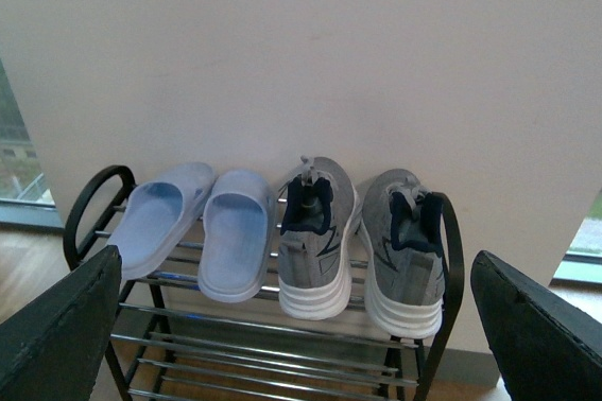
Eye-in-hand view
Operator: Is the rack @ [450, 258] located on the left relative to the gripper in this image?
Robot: No.
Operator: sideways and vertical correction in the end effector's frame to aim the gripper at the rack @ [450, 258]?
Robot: 0.194 m right; 0.244 m down.
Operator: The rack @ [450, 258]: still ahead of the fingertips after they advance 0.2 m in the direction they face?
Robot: Yes.
